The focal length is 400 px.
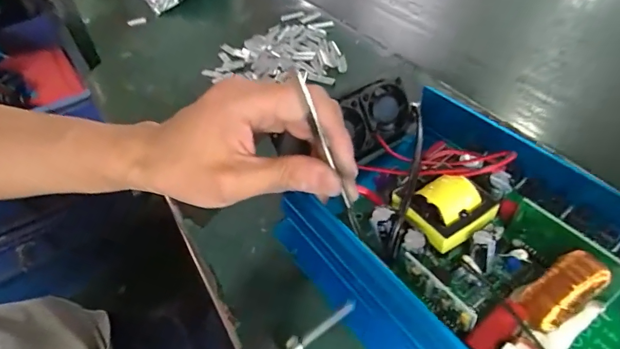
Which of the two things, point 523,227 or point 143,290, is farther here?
point 143,290

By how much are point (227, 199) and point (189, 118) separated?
0.05 meters

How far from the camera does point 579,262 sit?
0.18 metres

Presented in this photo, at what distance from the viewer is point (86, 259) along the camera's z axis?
849 mm

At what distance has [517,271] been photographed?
0.745ft

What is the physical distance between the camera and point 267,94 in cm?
20.7

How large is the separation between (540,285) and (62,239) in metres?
0.91

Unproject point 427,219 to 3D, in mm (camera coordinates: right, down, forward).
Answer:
(67, 26, 226)

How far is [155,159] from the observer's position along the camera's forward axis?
0.23m

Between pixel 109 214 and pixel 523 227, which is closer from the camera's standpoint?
pixel 523 227

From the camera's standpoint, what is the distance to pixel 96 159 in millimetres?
255

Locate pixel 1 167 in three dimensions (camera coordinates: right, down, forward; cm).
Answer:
(-21.8, -0.5, 27.7)

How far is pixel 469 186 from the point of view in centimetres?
23.9

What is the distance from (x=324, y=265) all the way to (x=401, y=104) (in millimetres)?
139

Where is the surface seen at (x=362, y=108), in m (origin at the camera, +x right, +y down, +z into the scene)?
(0.038, -0.048, 0.293)

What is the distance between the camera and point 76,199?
0.82 meters

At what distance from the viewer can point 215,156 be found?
0.22 meters

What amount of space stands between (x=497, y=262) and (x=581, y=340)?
5.4cm

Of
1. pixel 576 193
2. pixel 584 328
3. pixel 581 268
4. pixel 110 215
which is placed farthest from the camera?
pixel 110 215

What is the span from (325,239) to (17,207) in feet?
2.68

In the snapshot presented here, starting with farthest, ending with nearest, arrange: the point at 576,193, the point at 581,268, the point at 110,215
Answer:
the point at 110,215
the point at 576,193
the point at 581,268

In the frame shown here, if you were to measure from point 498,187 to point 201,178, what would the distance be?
0.18 m
